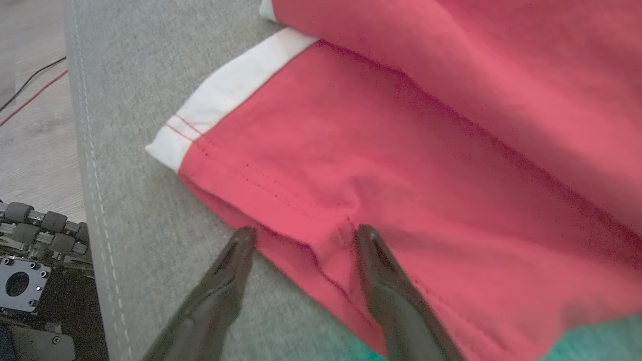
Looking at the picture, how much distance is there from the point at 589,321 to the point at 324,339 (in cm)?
7.5

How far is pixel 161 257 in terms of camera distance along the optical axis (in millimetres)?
107

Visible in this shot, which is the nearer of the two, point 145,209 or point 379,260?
point 379,260

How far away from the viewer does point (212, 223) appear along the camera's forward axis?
0.363ft

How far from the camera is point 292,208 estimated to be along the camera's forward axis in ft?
0.323

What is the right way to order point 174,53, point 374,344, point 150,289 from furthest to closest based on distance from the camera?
point 174,53 > point 150,289 > point 374,344

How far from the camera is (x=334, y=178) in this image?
4.06 inches

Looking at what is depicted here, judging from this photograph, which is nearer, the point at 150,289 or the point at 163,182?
the point at 150,289

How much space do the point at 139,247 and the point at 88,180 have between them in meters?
0.049

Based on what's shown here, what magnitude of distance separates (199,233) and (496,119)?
0.110 m

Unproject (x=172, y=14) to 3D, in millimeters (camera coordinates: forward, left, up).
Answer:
(172, 86, 96)

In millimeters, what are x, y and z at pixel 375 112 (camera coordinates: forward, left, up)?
(114, -20, 25)

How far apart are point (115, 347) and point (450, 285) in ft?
0.384

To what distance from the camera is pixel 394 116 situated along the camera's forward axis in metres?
0.113

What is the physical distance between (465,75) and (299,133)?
5.7 cm

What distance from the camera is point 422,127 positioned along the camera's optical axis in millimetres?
110

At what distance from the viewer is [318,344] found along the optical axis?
8.7 centimetres

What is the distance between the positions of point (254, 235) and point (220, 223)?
2.1cm

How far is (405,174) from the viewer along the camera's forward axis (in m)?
0.104

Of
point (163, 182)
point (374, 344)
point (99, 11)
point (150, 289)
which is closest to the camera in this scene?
point (374, 344)

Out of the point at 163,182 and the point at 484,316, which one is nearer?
the point at 484,316

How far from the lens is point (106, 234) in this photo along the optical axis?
11.6 cm

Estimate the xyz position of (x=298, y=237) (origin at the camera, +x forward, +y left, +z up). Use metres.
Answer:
(0.092, 0.007, -0.018)
